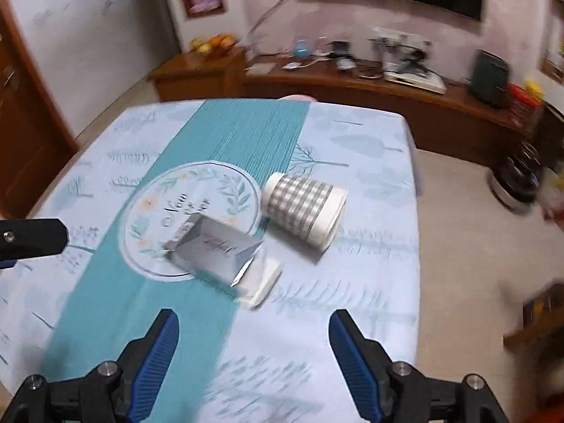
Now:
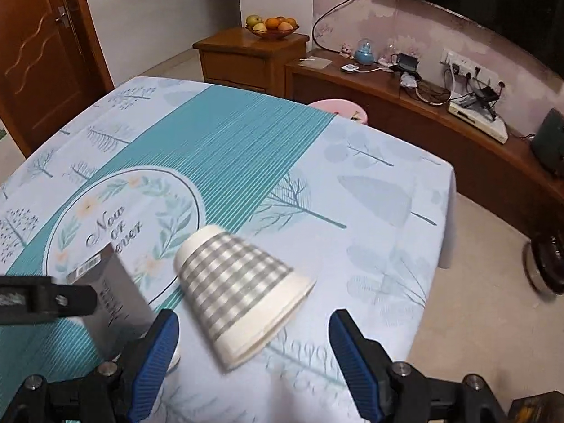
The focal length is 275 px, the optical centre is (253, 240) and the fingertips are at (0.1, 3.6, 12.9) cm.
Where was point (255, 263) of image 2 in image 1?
[310, 188]
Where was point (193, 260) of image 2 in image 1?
[273, 198]
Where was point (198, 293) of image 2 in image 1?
[284, 216]
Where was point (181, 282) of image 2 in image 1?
[269, 215]
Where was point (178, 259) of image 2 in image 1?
[263, 198]
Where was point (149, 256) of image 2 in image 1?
[227, 215]
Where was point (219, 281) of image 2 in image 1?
[294, 205]
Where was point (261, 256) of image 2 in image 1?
[311, 183]
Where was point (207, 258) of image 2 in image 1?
[281, 194]
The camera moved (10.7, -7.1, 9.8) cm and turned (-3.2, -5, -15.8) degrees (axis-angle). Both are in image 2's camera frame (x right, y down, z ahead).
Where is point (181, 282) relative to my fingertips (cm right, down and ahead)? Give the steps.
Match in image 1: (269, 215)
Lens distortion: small
Without the rotation = (269, 215) rotated by (3.2, 5, 15.8) degrees = (302, 208)
Disparity in x = 302 − 181 = 121 px
Pixels from centre = 302 − 253 = 49 px
Depth = (focal length × move right − pixels from centre × move ahead) ÷ disparity = (275 × 10.7 − 49 × 9.8) ÷ 121 = (2942.5 − 480.2) ÷ 121 = 2462.3 ÷ 121 = 20.3 cm
Right of the camera ≈ -5.5 cm
Down from the camera ≈ 3.3 cm
Offset = (right, down, depth) − fingertips = (-5.5, 3.3, 20.3) − (0.1, 3.6, 12.9) = (-5.6, -0.3, 7.4) cm
Would closing now pinch that exact spot? no
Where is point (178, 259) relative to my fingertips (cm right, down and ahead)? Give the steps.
Match in image 1: (263, 198)
Lens distortion: small
Without the rotation = (263, 198) rotated by (3.2, 5, 15.8) degrees = (301, 190)
Disparity in x = 301 − 178 = 123 px
Pixels from centre = 301 − 253 = 48 px
Depth = (focal length × move right − pixels from centre × move ahead) ÷ disparity = (275 × 10.7 − 48 × 9.8) ÷ 123 = (2942.5 − 470.4) ÷ 123 = 2472.1 ÷ 123 = 20.1 cm
Right of the camera ≈ -5.7 cm
Down from the camera ≈ 1.5 cm
Offset = (right, down, depth) − fingertips = (-5.7, 1.5, 20.1) − (0.1, 3.6, 12.9) = (-5.8, -2.1, 7.2) cm
Would closing now pinch that exact spot? no
